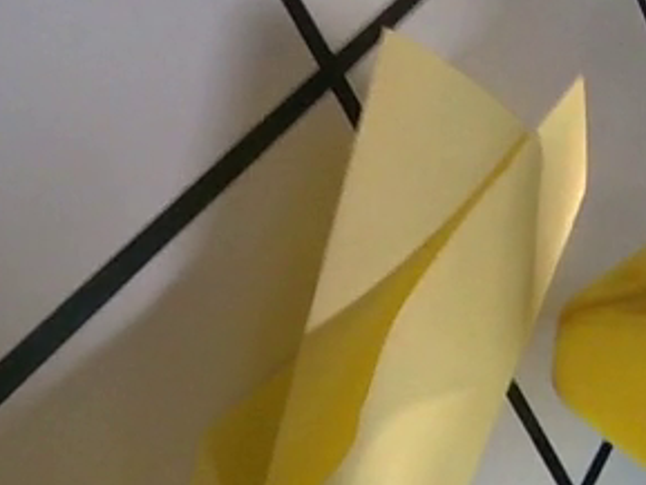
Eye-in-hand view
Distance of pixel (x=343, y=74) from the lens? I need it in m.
0.142 meters
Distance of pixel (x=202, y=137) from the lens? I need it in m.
0.122 meters
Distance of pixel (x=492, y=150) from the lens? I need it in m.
0.136 meters
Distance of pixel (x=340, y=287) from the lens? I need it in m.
0.118 meters
